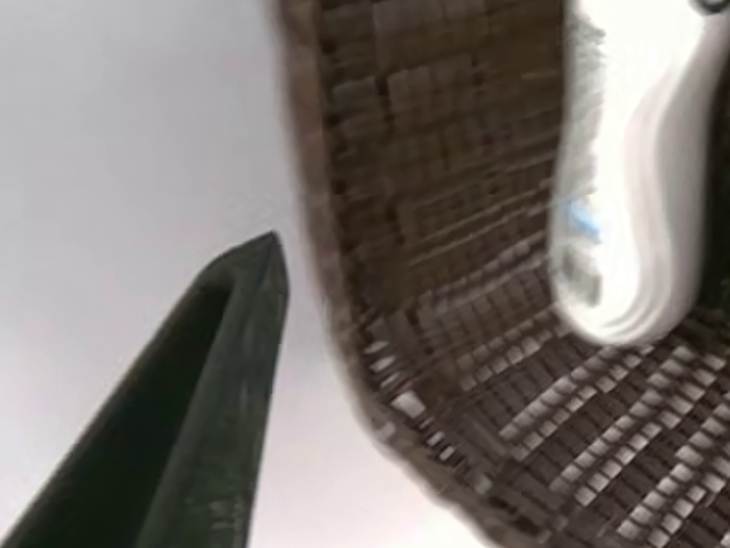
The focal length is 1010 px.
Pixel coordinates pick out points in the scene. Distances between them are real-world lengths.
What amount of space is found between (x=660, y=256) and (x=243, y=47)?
0.116 meters

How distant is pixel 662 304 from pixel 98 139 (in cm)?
14.7

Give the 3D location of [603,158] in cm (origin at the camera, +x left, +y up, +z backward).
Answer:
(-5.9, 2.9, -24.3)

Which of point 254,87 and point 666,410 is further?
point 666,410

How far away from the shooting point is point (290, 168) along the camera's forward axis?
272mm

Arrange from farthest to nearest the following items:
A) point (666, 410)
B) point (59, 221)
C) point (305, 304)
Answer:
point (305, 304), point (666, 410), point (59, 221)

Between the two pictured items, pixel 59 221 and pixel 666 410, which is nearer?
pixel 59 221

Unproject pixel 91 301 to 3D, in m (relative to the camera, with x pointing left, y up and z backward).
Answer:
(0.065, -0.007, -0.257)

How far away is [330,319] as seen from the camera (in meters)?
0.291

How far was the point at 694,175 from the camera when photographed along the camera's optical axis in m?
0.246

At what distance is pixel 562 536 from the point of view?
0.263m

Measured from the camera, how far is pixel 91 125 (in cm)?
23.3

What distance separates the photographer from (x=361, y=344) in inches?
11.60

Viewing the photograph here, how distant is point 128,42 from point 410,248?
9.4cm

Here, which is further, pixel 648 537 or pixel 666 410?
pixel 666 410

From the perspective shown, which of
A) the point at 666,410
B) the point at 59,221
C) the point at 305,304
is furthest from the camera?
the point at 305,304

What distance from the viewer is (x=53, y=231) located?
0.792ft

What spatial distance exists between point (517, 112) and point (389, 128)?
0.132 feet

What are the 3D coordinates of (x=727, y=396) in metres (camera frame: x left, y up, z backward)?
(-0.104, -0.035, -0.275)

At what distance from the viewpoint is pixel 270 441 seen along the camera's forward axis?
32.3 cm

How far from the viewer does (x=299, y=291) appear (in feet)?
0.971

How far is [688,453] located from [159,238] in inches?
5.99

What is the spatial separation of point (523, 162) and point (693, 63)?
0.072m
